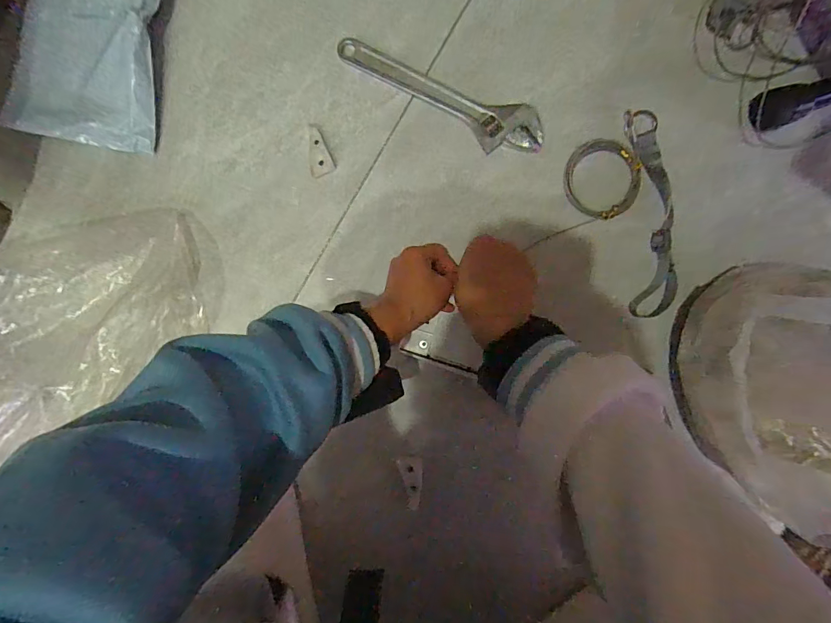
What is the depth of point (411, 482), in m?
0.489
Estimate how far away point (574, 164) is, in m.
0.456
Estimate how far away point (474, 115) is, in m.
0.461
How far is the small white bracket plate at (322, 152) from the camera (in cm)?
48.0
